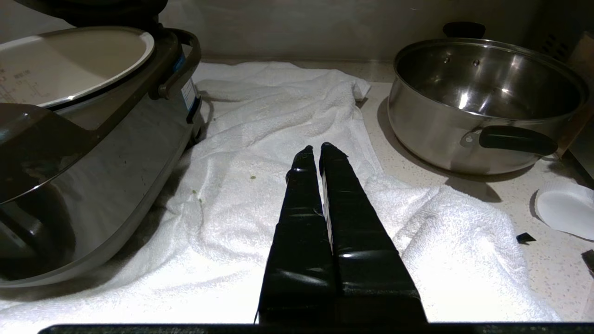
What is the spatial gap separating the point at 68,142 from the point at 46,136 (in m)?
0.015

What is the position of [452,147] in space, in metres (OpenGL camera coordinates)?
(0.209, 0.030, -0.402)

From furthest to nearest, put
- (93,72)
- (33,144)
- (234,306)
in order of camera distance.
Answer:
(93,72)
(234,306)
(33,144)

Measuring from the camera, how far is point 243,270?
0.321m

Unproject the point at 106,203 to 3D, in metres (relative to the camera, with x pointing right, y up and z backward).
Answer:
(-0.179, -0.032, -0.278)

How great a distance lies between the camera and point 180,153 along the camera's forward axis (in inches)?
16.10

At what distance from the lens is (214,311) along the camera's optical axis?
0.960 ft

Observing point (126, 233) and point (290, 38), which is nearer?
point (126, 233)

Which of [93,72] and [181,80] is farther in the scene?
[93,72]

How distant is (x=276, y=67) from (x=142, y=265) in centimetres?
44.9

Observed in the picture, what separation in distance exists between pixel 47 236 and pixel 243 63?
48.6 centimetres

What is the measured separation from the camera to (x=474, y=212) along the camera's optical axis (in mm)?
288

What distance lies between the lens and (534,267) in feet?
1.124

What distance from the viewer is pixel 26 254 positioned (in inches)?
9.68

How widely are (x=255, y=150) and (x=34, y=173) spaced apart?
27.6 cm

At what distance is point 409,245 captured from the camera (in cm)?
28.4

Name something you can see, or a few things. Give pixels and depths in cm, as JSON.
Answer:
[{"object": "white towel", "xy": [260, 153], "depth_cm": 45.8}, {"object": "cooker", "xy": [92, 139], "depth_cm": 25.1}]

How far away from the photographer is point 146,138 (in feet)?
1.068
